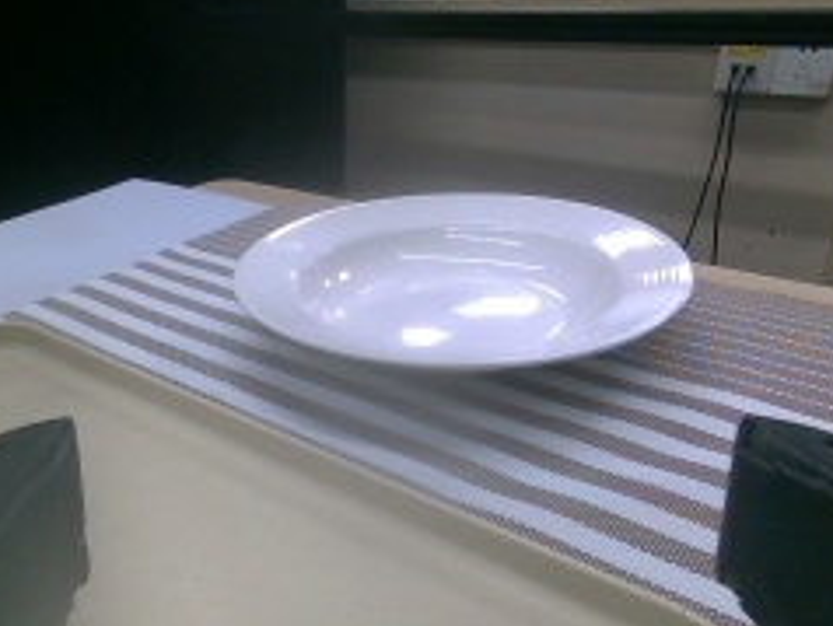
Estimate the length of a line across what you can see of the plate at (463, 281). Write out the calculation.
Real size ≈ 20.3 cm
Edge pixels: (236, 281), (691, 281)
Size in the image = 691 - 236 = 455 px
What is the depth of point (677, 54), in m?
1.30
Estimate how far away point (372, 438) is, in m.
0.30
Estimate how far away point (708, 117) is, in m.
1.31
